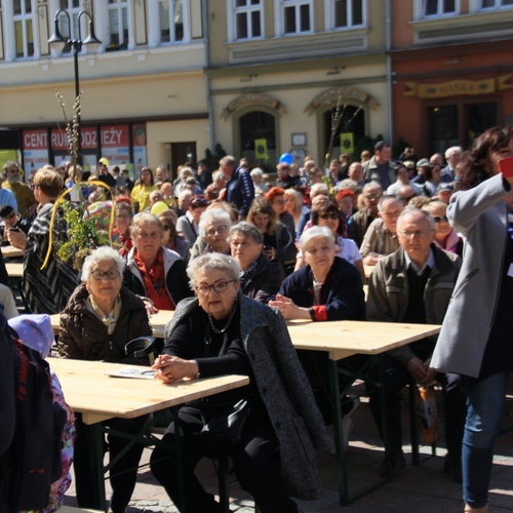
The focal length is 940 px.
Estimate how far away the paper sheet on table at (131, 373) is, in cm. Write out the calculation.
Edges: (107, 373), (155, 376)
Physical size ≈ 23.2 cm
Size in pixels = √((155 - 107)² + (376 - 373)²) = 48 px
Distance from the camera = focal length × physical size / size in pixels = 940 × 23.2 / 48 = 454.3 cm
